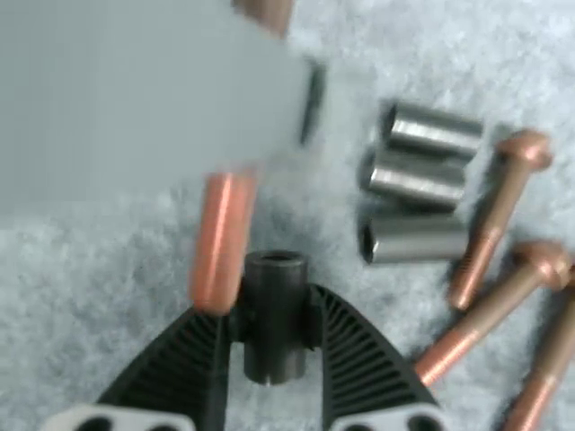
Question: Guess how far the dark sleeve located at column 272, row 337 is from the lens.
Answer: 112 millimeters

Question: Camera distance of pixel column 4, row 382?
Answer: 122 millimeters

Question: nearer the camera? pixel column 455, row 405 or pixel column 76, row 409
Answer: pixel column 76, row 409

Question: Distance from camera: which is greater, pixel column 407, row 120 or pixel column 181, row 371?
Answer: pixel column 407, row 120

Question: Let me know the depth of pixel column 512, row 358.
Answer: 142 millimeters

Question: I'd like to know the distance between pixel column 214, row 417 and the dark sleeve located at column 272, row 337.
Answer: 31 millimeters

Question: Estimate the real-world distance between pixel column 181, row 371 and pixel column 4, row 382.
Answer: 74 millimeters

